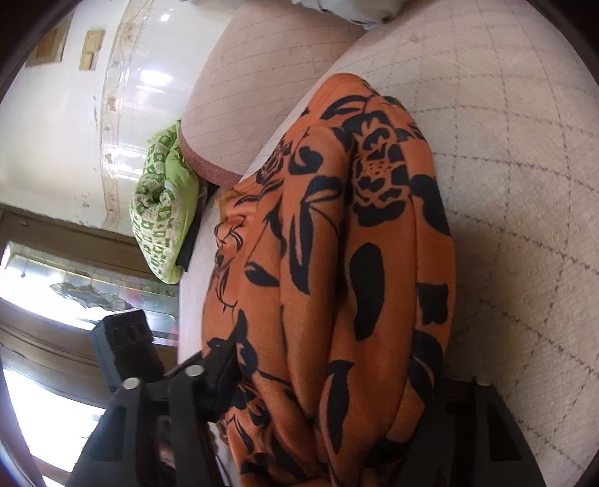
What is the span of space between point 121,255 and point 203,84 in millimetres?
1090

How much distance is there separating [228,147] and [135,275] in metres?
1.011

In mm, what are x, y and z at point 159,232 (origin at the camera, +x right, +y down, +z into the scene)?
(-358, -76, 490)

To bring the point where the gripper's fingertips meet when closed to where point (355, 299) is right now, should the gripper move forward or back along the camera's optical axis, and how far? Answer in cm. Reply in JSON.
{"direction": "back", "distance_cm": 5.1}

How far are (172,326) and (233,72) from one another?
1.153m

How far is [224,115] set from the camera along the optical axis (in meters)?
0.352

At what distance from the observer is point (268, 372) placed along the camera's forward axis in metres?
0.079

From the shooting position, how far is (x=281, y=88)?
30.4cm

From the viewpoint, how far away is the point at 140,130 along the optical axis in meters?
0.578

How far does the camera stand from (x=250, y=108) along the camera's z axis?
13.28 inches

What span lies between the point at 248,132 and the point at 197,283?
0.330 m

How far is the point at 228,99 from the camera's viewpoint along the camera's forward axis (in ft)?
1.073

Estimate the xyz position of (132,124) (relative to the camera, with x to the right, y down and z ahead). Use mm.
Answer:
(-620, -503, 546)

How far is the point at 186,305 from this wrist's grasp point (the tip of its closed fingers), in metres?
0.530

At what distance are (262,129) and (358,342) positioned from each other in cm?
41.5

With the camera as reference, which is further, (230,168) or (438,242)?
(230,168)

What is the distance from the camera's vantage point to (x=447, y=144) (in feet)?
0.347

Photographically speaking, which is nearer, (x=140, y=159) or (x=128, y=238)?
(x=140, y=159)

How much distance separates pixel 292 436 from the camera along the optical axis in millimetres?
68

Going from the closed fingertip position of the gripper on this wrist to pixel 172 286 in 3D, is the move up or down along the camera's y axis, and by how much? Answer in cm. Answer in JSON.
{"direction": "down", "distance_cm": 9.2}

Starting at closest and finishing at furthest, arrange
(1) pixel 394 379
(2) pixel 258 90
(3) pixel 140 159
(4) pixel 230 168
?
1. (1) pixel 394 379
2. (2) pixel 258 90
3. (4) pixel 230 168
4. (3) pixel 140 159

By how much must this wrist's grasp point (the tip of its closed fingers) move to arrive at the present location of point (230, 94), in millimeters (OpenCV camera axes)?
(-134, -341, 190)

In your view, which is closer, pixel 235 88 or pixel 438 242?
pixel 438 242

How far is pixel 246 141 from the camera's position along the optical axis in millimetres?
393

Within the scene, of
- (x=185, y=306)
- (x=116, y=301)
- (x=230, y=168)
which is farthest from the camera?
(x=116, y=301)

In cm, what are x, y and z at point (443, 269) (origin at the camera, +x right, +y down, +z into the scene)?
(4.4, 0.2, 6.3)

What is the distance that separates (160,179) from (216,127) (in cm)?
21.3
